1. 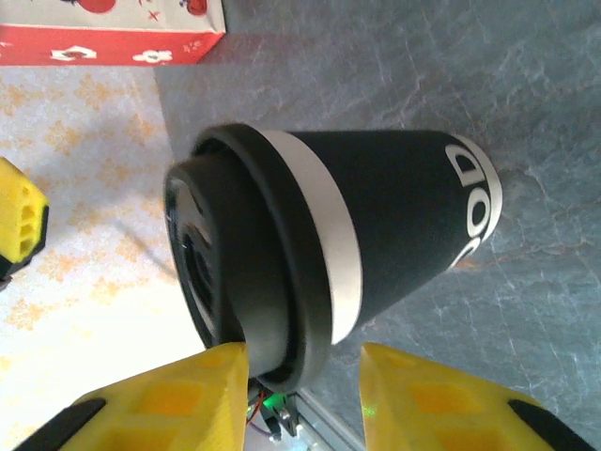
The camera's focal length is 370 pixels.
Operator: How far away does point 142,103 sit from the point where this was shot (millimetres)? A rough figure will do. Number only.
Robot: 680
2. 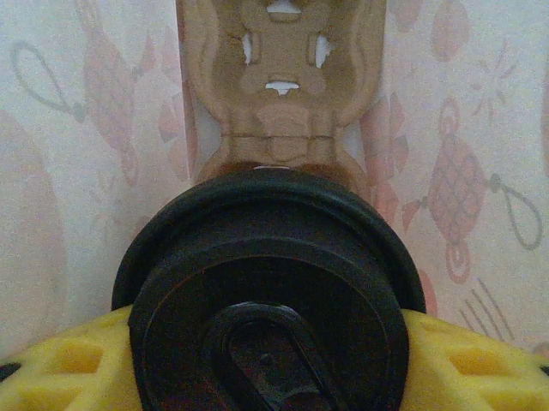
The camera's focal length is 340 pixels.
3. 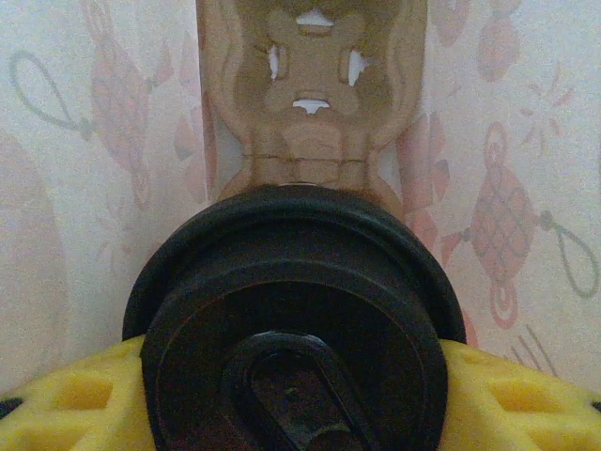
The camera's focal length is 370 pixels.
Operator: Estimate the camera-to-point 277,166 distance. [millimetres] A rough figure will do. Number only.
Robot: 190
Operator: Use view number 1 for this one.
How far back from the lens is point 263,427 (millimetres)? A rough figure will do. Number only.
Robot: 562
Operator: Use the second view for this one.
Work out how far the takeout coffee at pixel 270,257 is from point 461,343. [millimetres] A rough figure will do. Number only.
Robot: 44
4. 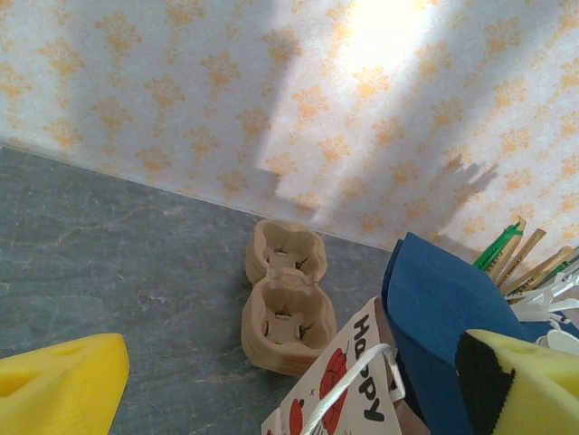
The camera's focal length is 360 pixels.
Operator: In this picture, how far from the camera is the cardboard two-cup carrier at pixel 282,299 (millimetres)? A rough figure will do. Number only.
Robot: 460
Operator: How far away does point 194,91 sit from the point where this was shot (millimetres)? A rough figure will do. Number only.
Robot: 539
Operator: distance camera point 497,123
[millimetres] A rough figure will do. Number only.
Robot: 587
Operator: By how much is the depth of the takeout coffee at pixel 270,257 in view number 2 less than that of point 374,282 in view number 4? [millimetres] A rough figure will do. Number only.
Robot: 577
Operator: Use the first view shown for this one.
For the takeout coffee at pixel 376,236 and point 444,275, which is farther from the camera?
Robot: point 444,275
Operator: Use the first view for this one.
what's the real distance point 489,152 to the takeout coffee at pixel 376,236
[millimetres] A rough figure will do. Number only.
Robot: 87
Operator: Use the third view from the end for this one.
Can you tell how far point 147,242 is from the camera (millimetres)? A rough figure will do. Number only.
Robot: 83
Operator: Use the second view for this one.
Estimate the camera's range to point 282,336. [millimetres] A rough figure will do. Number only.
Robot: 77
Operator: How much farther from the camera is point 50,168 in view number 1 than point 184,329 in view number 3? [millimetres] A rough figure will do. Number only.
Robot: 543
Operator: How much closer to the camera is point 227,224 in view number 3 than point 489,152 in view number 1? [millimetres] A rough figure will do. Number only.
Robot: 80
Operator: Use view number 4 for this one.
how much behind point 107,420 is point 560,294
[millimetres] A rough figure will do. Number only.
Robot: 412
